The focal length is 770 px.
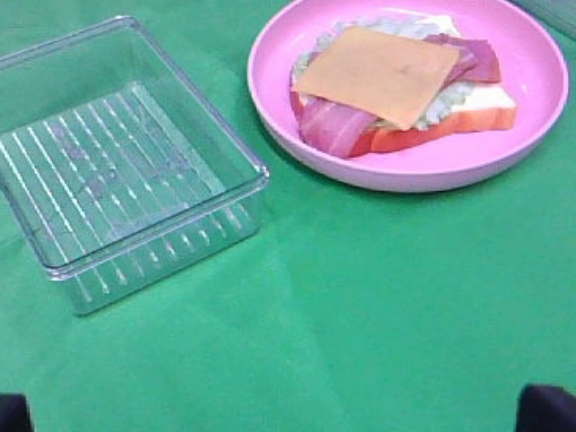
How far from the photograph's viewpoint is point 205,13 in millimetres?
627

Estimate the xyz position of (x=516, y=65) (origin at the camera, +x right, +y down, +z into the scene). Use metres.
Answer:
(0.159, -0.105, 0.551)

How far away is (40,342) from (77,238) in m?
0.073

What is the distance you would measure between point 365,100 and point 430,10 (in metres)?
0.127

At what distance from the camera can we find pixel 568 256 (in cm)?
45.5

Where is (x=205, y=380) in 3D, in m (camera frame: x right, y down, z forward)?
(-0.043, 0.086, 0.403)

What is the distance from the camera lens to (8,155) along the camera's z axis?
520 mm

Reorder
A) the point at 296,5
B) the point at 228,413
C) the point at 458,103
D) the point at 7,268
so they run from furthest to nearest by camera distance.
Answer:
the point at 296,5 → the point at 458,103 → the point at 7,268 → the point at 228,413

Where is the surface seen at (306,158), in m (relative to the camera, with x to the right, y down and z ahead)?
(0.011, -0.036, 0.489)

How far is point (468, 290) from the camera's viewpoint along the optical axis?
1.443ft

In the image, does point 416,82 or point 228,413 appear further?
point 416,82

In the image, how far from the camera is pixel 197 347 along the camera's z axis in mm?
417

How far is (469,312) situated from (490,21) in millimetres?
242

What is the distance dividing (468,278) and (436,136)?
0.109m

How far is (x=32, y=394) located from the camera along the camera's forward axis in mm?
399

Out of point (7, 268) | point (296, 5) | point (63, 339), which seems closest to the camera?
point (63, 339)

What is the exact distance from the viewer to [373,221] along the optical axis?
47.6cm

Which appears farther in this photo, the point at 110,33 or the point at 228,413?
the point at 110,33

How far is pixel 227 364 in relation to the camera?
1.344 ft

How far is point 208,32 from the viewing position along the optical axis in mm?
609

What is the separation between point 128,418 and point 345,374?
11.4cm

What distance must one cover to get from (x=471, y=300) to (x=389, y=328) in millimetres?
51

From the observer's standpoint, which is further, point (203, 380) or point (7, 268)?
point (7, 268)
